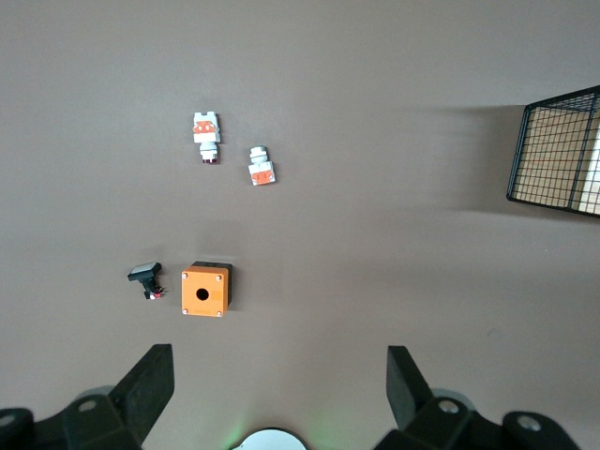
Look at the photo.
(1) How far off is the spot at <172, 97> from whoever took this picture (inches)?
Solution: Its depth is about 24.2 in.
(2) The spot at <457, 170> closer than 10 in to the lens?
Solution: no
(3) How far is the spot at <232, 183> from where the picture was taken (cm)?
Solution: I'd say 63.7 cm.
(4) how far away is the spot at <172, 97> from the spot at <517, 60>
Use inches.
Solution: I'd say 22.5 in.
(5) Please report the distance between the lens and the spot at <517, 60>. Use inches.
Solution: Maybe 22.7 in.
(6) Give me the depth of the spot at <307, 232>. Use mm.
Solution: 647 mm, roughly.
